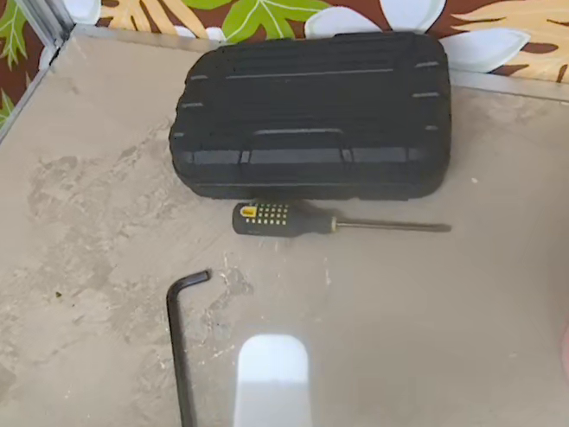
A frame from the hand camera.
- Tell me how long the black case is, end to end.
- close to 24.2 cm
- What's the actual width across the black case?
- Looks like 14.0 cm.
- At what distance from the camera does the black case appear?
- About 50.4 cm.
